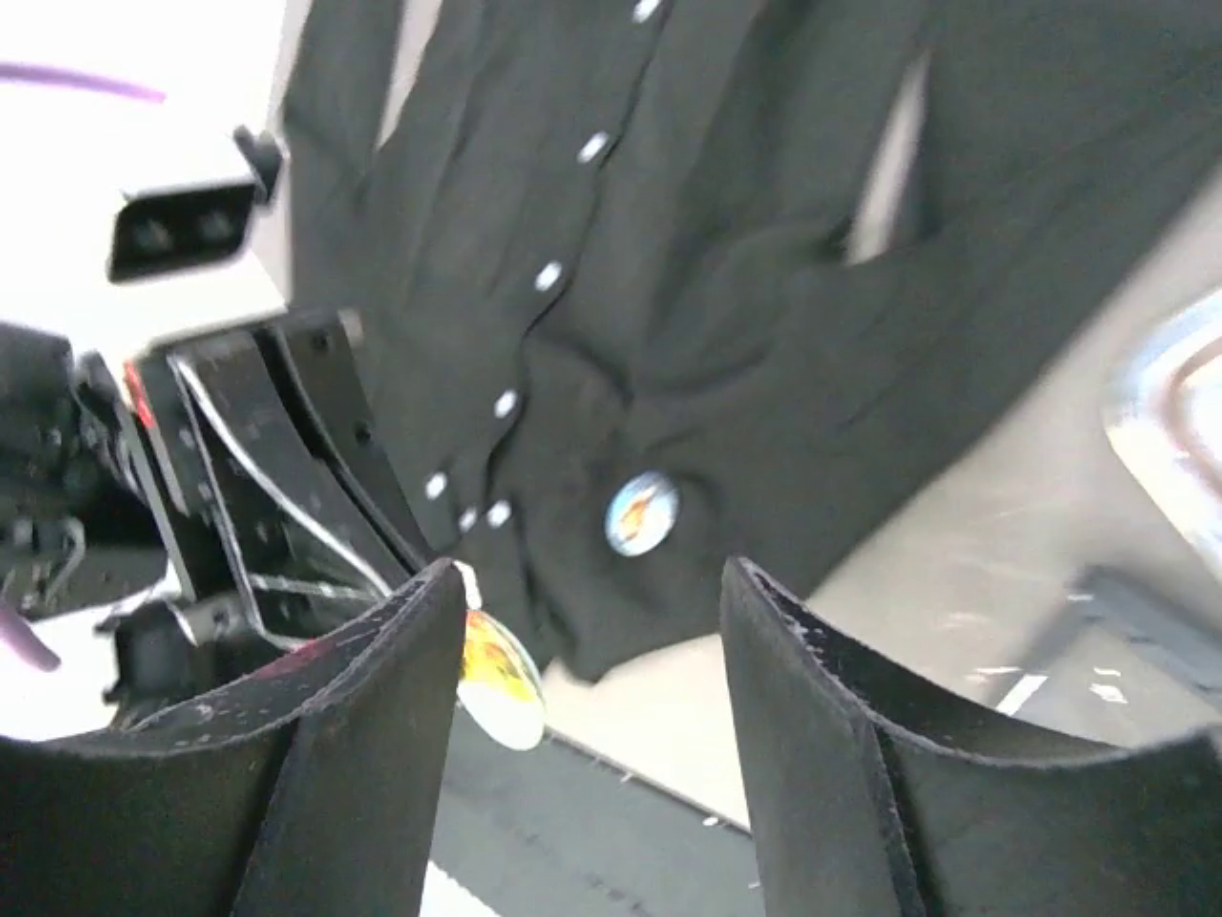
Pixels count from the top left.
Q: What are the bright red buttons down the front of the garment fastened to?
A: The buttons on the dark garment are white or pale, not bright red, and they run along its front edge.
Q: Determine the physical width of the thing at 640,512. Tell me briefly.
A: The true width of the thing at 640,512 is 49 mm.
Q: i need the depth for the thing at 640,512
Tell me briefly.
A: The depth of the thing at 640,512 is 399 mm.
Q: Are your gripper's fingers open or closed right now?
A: They are open.
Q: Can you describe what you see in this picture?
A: Your two dark gripper fingers are above a dark buttoned shirt with a small round pin-like badge on it, laid on a pale surface, with another robot arm with cables at the left and a colourful round item near its tip.
